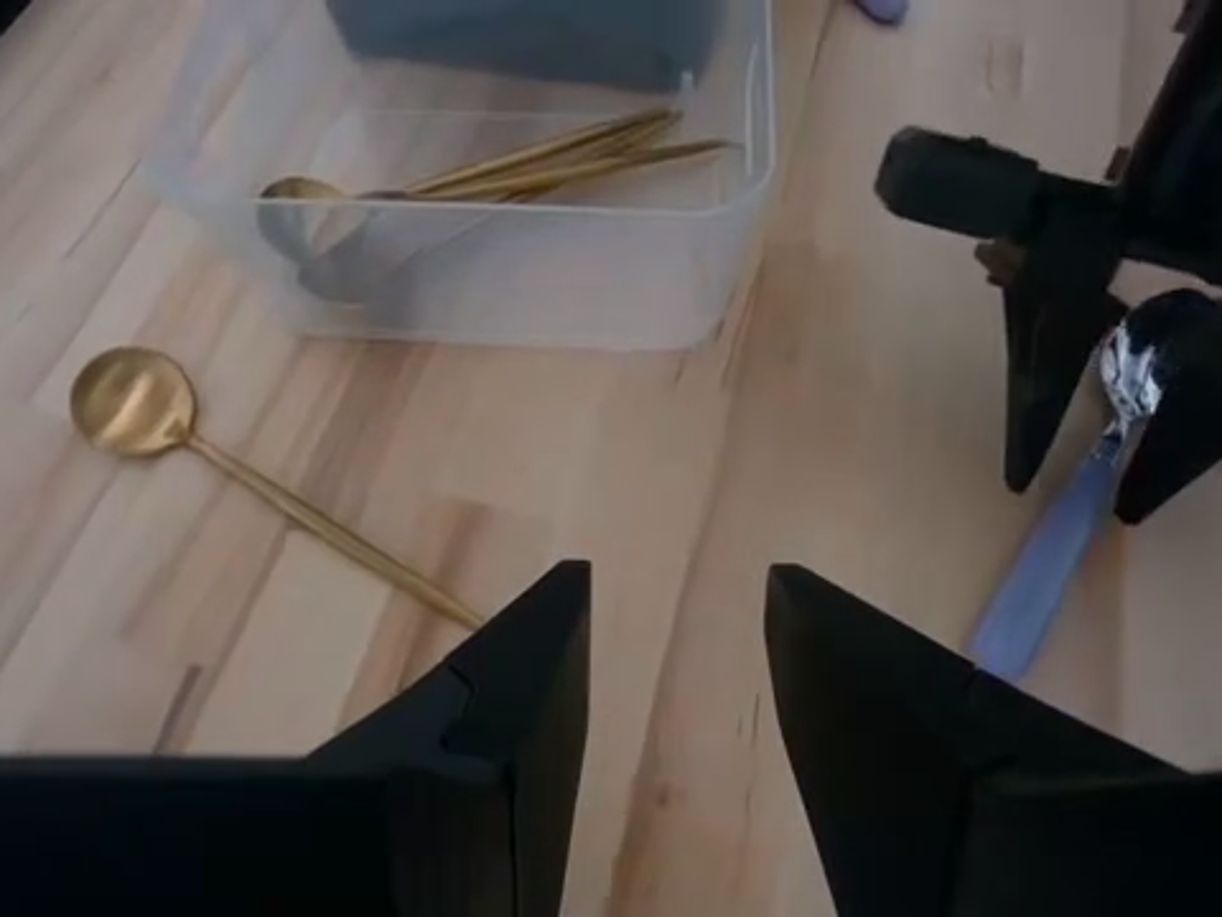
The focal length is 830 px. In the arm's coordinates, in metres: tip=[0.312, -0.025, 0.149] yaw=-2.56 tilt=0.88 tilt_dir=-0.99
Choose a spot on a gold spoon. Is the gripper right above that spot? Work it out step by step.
Gold spoon: at (255, 472)
Spot straight below the gripper: (654, 794)
Error right in the picture: about -0.137 m
Error up in the picture: about 0.105 m
Picture right, in the arm's axes = (cos(yaw), sin(yaw)) = (cos(-2.56), sin(-2.56)) = (-0.836, -0.549)
Picture up, in the arm's axes = (-sin(yaw), cos(yaw)) = (0.549, -0.836)
Move = error right * picture right + error up * picture up = -0.137 * (-0.836, -0.549) + 0.105 * (0.549, -0.836) = (0.172, -0.013) m
Goal = tip + move = (0.312, -0.025) + (0.172, -0.013) = (0.484, -0.038) m
Length of the move = sqrt(0.172^2 + (-0.013)^2) = 0.172 m
Lined up (within 0.02 m)? 0.172 >= 0.02, so no
